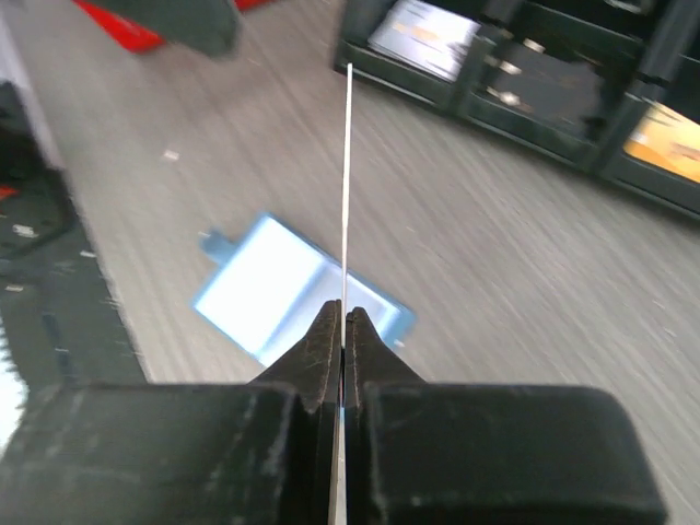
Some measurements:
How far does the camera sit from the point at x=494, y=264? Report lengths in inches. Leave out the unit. 13.7
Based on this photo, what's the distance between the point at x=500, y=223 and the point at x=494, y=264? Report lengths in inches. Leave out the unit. 1.4
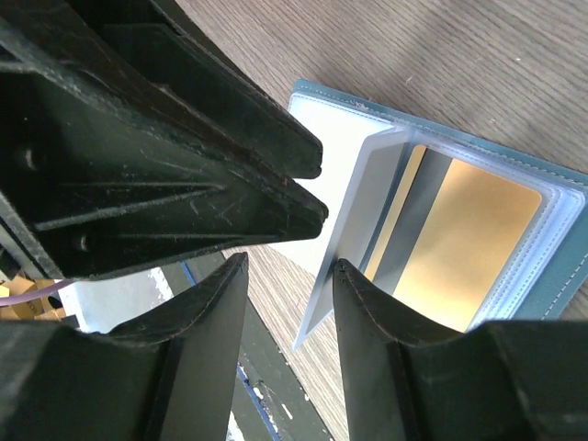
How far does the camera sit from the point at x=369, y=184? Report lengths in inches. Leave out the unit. 5.6
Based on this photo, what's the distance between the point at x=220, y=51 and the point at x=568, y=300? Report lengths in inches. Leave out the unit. 6.0
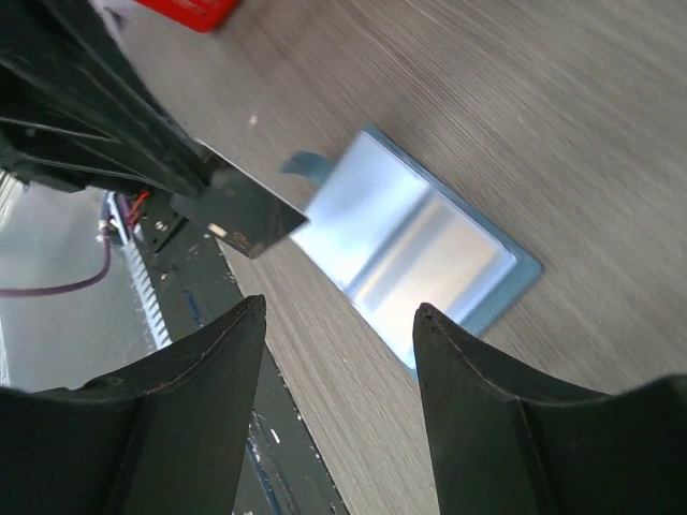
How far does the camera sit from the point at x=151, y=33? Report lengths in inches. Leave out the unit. 20.4
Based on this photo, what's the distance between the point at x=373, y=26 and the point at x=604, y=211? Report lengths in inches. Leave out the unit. 8.7
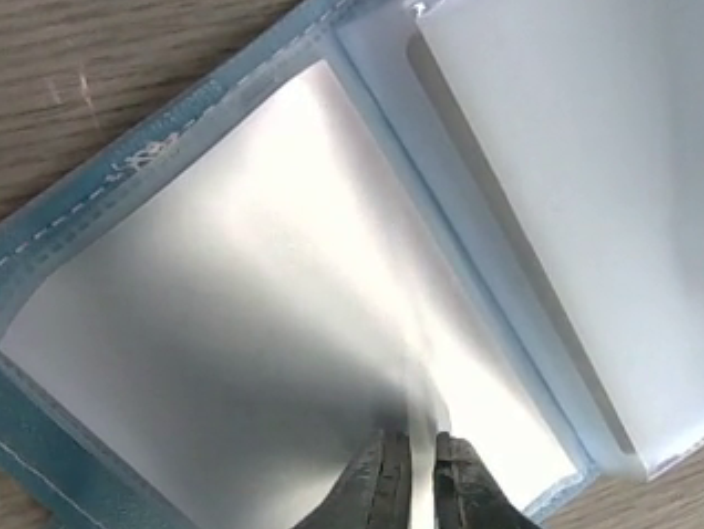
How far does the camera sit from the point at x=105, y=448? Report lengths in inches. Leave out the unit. 5.3
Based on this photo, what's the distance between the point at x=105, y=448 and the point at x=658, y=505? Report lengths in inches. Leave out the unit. 4.5
